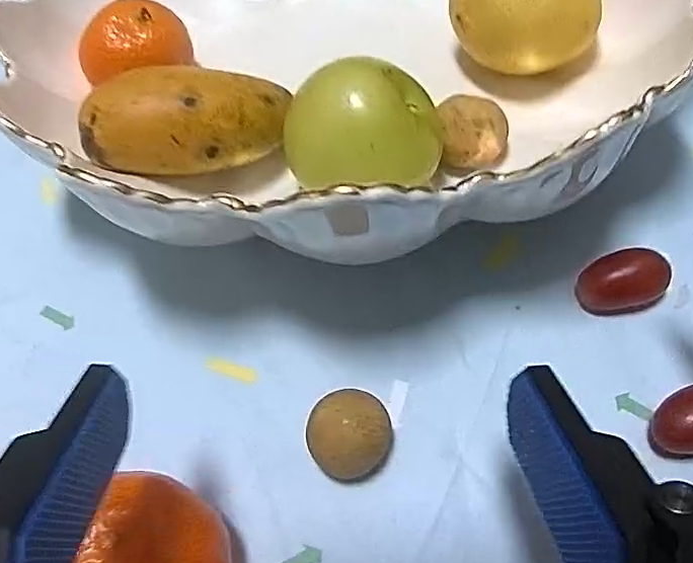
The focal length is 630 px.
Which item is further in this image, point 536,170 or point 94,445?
point 536,170

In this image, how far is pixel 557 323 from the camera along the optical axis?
180 mm

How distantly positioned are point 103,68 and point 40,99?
1.34 inches

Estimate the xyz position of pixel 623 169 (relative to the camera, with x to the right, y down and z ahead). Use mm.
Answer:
(101, -39, 209)

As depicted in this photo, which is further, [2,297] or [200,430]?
[2,297]

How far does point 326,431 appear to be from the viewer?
152 mm

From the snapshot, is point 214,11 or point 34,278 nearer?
point 34,278

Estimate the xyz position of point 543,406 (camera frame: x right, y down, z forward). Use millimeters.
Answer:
(34, 22, 104)

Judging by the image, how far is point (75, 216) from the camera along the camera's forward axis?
0.221 meters

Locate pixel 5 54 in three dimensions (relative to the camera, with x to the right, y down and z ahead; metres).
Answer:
(-0.124, -0.080, 0.191)

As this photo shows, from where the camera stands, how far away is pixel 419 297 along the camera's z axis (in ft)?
0.625

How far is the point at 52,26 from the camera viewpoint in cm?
22.2

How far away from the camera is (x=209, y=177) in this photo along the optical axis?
0.203m

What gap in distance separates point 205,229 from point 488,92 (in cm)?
13.3

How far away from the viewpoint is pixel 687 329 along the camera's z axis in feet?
0.564

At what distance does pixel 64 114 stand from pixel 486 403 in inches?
6.60

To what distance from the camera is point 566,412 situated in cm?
10.0

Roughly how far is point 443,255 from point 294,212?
0.082 m

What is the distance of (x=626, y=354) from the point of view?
0.171 m

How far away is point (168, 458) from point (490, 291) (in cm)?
10.8

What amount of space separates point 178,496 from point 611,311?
0.431 ft

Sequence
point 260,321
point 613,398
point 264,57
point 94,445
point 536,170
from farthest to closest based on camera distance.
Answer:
point 264,57 → point 260,321 → point 613,398 → point 536,170 → point 94,445

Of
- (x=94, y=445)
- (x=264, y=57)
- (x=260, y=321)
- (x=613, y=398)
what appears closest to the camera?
(x=94, y=445)
